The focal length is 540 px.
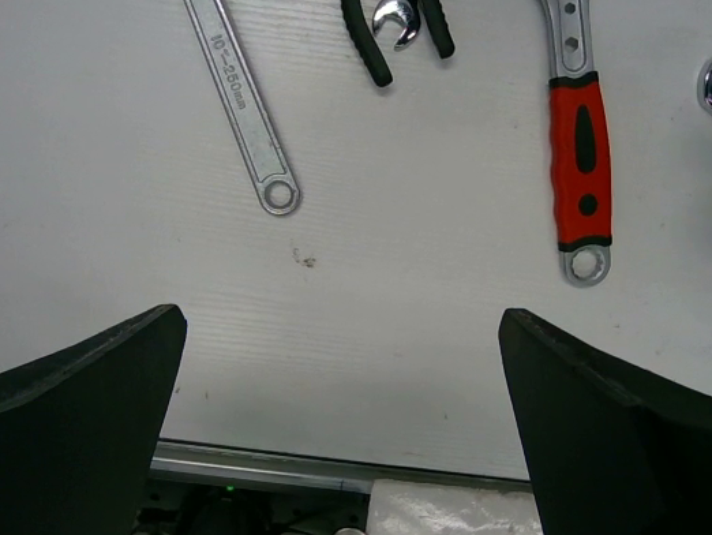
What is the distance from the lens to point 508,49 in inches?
12.64

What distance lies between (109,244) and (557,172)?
0.288 m

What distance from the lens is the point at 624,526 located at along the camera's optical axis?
80 millimetres

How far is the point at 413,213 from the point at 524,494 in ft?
0.715

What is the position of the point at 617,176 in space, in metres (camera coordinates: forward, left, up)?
(0.337, -0.167, 0.058)

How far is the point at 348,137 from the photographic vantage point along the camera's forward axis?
13.02 inches

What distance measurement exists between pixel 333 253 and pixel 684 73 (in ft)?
0.810

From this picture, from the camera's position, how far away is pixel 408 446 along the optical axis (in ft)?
1.228

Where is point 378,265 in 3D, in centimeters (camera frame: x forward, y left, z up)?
(34.8, -1.5, 0.1)

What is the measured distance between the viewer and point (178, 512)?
14.63 inches

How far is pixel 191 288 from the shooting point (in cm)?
34.9

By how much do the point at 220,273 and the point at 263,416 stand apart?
10.4 centimetres

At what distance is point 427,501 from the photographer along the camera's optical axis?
1.241 ft

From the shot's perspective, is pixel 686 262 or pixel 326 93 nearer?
pixel 326 93

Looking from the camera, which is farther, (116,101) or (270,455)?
(270,455)

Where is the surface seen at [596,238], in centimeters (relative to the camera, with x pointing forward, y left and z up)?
(33.4, -15.2, 1.9)

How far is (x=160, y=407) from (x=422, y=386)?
25.3cm

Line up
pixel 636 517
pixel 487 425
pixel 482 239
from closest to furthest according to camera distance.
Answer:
1. pixel 636 517
2. pixel 482 239
3. pixel 487 425

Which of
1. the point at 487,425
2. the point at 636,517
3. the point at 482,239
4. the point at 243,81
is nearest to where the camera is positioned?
the point at 636,517

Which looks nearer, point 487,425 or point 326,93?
point 326,93

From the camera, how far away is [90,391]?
0.327ft

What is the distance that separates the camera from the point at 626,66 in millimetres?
324

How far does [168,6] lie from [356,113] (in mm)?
129
